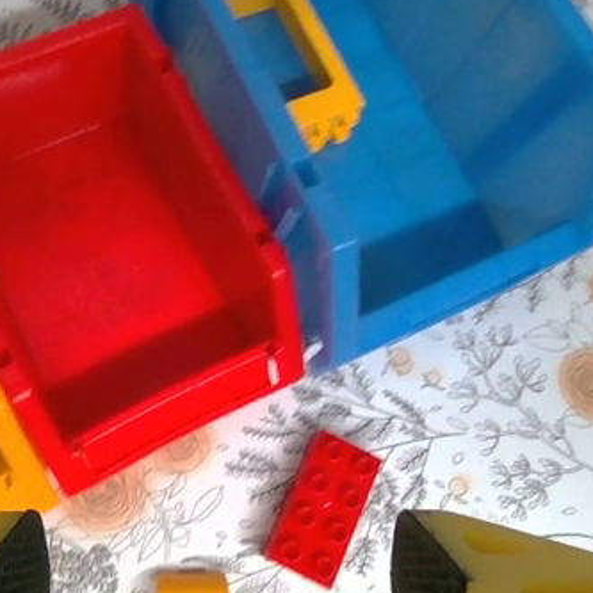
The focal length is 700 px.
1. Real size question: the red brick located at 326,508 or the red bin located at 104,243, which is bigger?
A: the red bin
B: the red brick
A
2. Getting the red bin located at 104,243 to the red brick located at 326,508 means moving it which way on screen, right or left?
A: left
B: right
B
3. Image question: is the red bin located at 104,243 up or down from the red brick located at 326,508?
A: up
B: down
A
